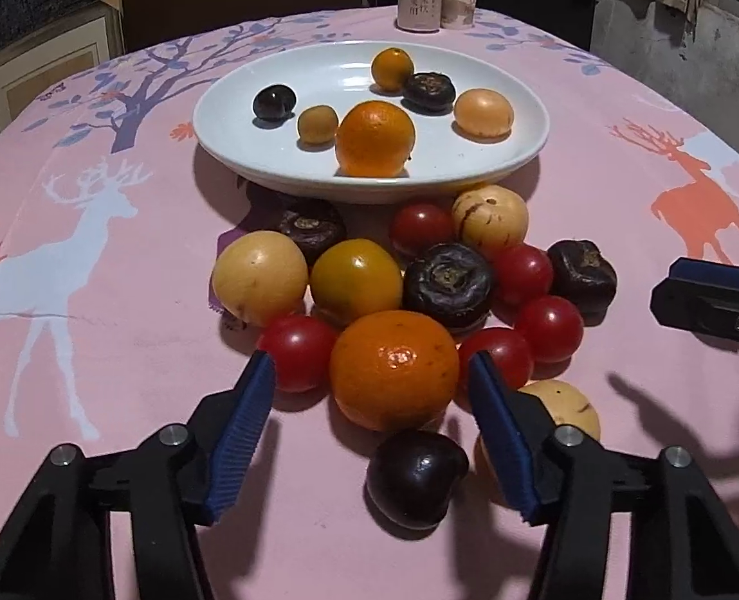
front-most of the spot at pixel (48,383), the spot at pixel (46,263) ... the spot at pixel (48,383)
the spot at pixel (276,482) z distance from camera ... 0.131 m
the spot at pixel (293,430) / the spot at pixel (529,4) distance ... 1.657 m
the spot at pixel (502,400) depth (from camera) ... 0.092 m
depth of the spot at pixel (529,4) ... 1.117 m
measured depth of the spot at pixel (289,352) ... 0.138 m
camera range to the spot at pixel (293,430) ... 0.144 m
